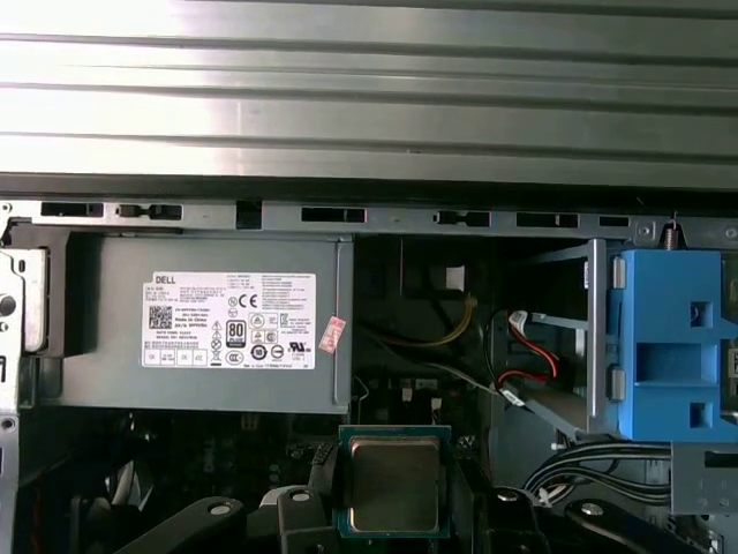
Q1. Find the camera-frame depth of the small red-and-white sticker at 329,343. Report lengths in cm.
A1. It's 20 cm away.

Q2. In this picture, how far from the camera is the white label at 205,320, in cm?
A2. 20 cm.

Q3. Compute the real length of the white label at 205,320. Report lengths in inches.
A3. Roughly 3 in at its longest.

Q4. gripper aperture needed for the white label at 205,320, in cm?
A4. I'd put it at 4 cm.

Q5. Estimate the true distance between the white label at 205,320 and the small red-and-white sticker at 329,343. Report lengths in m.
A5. 0.06 m or so.

